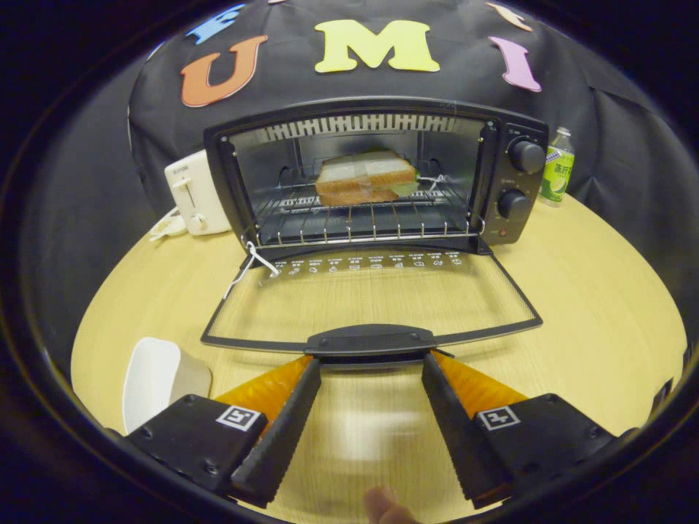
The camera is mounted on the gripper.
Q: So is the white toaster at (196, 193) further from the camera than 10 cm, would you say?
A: yep
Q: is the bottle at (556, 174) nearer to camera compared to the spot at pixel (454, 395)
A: nope
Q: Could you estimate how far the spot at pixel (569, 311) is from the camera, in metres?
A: 0.160 m
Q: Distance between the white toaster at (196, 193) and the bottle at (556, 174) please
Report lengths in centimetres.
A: 63.8 cm
